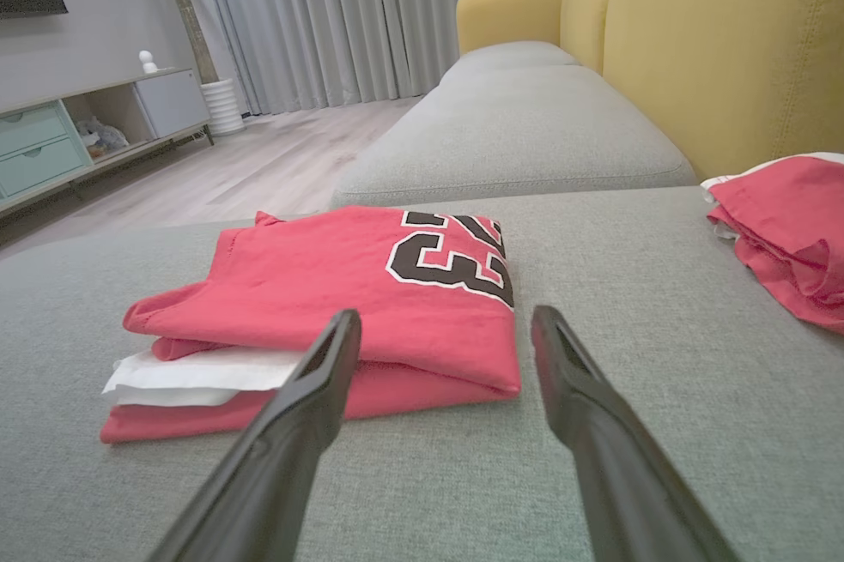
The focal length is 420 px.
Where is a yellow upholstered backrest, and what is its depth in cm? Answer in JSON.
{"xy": [792, 48], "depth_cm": 45.0}
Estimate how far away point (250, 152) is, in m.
2.505
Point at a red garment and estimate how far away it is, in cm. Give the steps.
Pixel: (399, 264)
Edge pixels: (126, 327), (513, 302)
Apparent span = √((513 − 126)² + (327 − 302)²) = 388 px
Actual span ≈ 20.7 cm
Distance from the camera = focal length × actual span / apparent span = 420 × 20.7 / 388 = 22.4 cm
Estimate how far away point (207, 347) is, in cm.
22.3
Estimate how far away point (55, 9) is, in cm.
202.0
